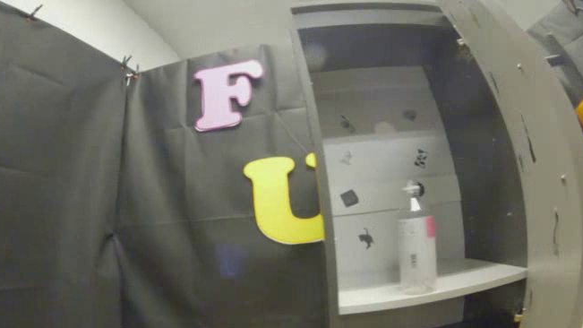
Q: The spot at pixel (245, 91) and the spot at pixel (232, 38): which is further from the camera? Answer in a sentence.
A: Of the spot at pixel (245, 91) and the spot at pixel (232, 38), the more remote from the camera is the spot at pixel (232, 38).
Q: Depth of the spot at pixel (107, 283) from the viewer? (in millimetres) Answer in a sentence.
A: The camera's distance to the spot at pixel (107, 283) comes out to 785 mm.
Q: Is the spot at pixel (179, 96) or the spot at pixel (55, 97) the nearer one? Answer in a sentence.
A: Between the spot at pixel (179, 96) and the spot at pixel (55, 97), the one that comes first in depth is the spot at pixel (55, 97).
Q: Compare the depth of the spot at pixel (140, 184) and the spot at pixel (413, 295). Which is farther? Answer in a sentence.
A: Looking at the spot at pixel (140, 184) and the spot at pixel (413, 295), the one further back is the spot at pixel (140, 184).
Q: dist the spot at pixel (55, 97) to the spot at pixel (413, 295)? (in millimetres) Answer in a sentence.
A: The estimated distance from the spot at pixel (413, 295) to the spot at pixel (55, 97) is 1256 mm.
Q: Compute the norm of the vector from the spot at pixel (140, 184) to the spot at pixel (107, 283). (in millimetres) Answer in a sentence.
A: The distance separating the spot at pixel (140, 184) and the spot at pixel (107, 283) is roughly 452 mm.
